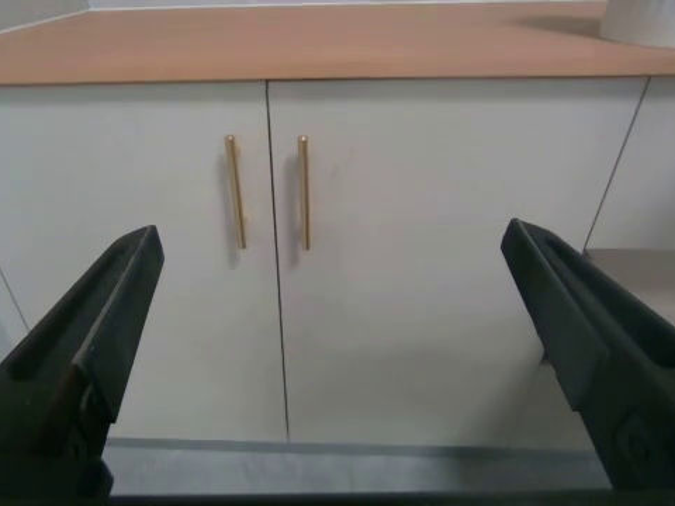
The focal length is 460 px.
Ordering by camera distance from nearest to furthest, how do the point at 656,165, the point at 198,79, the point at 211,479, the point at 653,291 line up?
the point at 198,79, the point at 656,165, the point at 653,291, the point at 211,479

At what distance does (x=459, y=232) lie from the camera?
56.9 cm

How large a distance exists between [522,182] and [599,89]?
114mm

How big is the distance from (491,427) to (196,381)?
49.2cm

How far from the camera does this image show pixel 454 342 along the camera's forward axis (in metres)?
0.67

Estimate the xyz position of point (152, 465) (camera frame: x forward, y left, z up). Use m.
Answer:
(0.857, 0.356, -0.411)

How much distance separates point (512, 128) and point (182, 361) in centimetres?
54.0

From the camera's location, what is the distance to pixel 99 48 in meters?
0.52

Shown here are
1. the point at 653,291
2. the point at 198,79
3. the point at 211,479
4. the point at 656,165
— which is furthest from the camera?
the point at 211,479

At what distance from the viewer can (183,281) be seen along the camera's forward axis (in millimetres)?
596

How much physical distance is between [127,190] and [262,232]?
0.16 m

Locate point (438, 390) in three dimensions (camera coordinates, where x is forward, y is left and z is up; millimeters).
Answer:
(728, -155, -213)

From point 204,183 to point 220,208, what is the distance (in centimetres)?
3.5

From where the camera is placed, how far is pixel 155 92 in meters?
0.46

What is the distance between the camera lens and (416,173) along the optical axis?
0.52 meters

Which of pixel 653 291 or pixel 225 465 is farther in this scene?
pixel 225 465

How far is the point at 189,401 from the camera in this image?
72.8 centimetres

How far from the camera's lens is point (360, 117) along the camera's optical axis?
19.06 inches

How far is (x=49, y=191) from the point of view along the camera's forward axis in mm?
519

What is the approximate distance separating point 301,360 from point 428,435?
27.8cm

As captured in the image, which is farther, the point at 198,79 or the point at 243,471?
the point at 243,471

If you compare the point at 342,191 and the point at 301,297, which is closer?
the point at 342,191

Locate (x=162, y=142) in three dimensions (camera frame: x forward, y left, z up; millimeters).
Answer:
(490, 190, 120)
